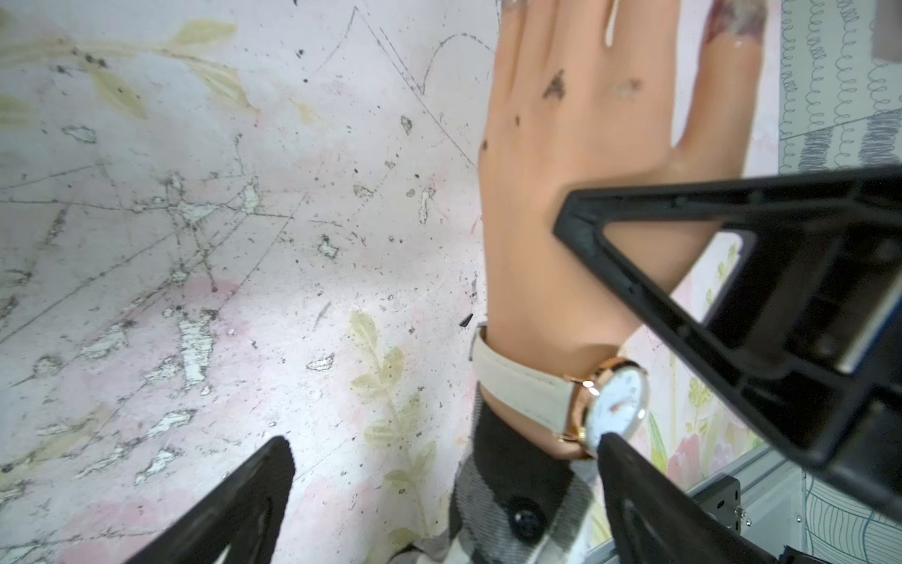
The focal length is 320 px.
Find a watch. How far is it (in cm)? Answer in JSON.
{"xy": [599, 404], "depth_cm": 11.1}
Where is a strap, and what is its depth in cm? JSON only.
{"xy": [531, 390], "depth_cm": 11.7}
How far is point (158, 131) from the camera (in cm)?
15.1
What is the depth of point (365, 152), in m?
0.192
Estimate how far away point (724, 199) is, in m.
0.086
